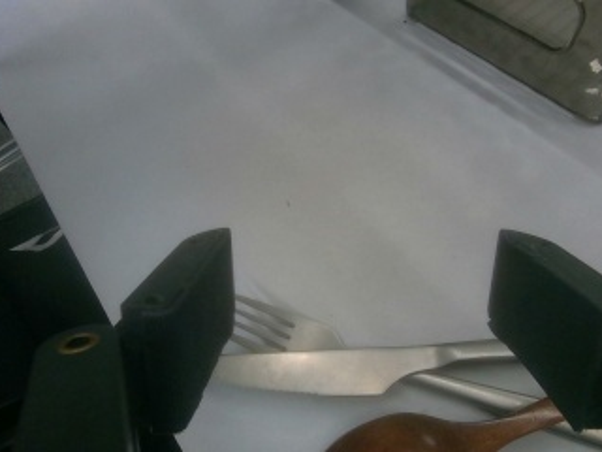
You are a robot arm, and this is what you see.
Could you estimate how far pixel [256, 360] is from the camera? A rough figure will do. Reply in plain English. 18 cm from the camera.
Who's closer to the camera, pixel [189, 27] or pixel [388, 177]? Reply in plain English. Going with pixel [388, 177].
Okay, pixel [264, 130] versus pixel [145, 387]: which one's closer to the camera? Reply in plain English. Pixel [145, 387] is nearer.
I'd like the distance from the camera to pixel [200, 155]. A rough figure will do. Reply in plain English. Estimated at 26 cm.
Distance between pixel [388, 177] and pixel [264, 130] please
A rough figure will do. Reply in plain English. Close to 8 cm.
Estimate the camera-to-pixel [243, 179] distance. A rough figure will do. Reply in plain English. It's 24 cm away.
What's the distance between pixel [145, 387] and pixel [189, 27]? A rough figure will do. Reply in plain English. roughly 31 cm
